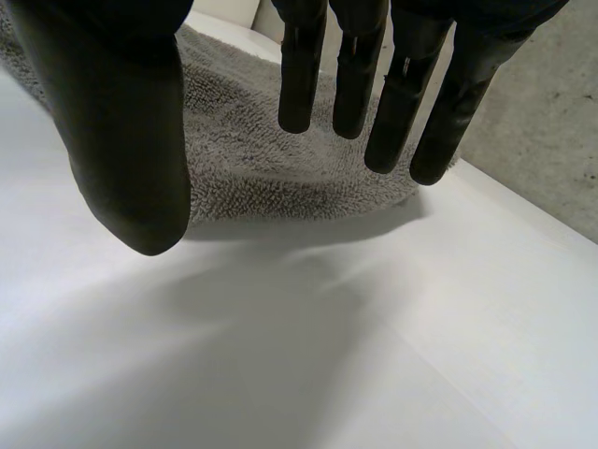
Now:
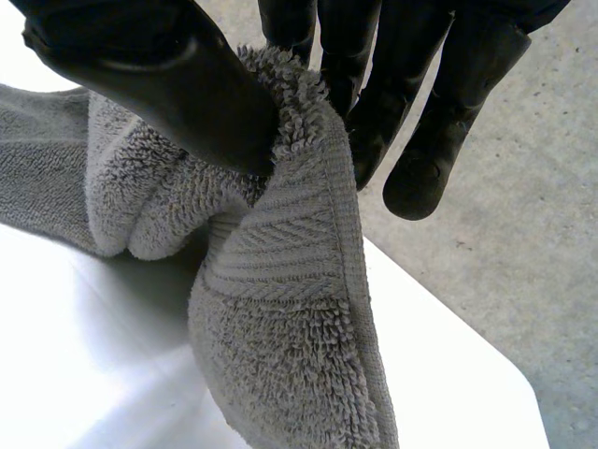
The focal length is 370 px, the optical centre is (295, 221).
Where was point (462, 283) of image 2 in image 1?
out of view
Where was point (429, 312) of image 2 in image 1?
out of view
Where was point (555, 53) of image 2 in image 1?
out of view
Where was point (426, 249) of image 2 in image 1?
out of view
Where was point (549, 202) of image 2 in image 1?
out of view
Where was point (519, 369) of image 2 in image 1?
out of view
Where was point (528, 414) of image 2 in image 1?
out of view
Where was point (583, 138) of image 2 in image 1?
out of view
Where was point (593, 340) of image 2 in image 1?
out of view
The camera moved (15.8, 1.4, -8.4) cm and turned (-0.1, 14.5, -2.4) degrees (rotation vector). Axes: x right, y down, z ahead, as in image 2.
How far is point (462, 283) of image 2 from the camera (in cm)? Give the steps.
Match in image 1: out of view, so can't triangulate
Depth: about 66.7 cm
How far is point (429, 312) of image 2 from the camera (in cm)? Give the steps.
Match in image 1: out of view, so can't triangulate
Depth: about 63.0 cm
